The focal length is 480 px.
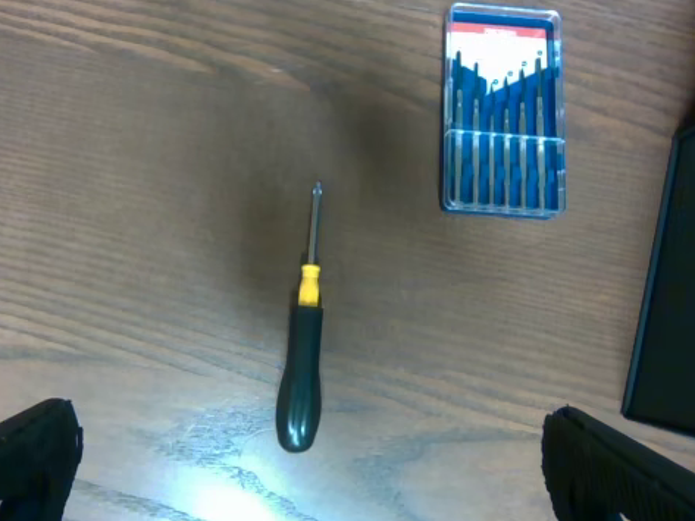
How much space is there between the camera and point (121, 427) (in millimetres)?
253

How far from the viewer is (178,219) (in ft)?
0.901

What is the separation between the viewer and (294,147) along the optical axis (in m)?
0.289

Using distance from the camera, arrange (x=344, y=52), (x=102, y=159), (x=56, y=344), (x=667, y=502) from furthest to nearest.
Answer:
(x=344, y=52) > (x=102, y=159) > (x=56, y=344) > (x=667, y=502)

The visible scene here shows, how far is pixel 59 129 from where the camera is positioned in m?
0.277

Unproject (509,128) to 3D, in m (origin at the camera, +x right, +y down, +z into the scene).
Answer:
(0.097, -0.080, 0.297)

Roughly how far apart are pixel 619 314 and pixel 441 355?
0.110 metres

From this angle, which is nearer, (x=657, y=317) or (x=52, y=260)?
(x=52, y=260)

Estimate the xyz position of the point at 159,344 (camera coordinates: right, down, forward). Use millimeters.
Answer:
(-106, 47, 262)

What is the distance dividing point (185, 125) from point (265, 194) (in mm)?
66

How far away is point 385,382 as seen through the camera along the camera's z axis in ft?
0.890

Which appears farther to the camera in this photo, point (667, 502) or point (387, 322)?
point (387, 322)

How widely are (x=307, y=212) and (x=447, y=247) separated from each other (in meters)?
0.085

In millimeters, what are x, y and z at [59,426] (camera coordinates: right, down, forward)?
(-54, 31, 85)

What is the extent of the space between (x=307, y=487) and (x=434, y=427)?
77 millimetres

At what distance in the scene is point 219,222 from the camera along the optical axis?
0.277 metres

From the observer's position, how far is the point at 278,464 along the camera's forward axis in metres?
0.258

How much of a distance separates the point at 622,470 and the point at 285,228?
22.6 centimetres

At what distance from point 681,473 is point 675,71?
33.9cm

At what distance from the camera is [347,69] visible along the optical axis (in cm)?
30.1

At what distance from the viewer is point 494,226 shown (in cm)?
29.3

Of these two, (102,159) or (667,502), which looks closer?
(667,502)

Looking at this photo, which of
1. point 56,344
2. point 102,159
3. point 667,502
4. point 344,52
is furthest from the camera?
point 344,52
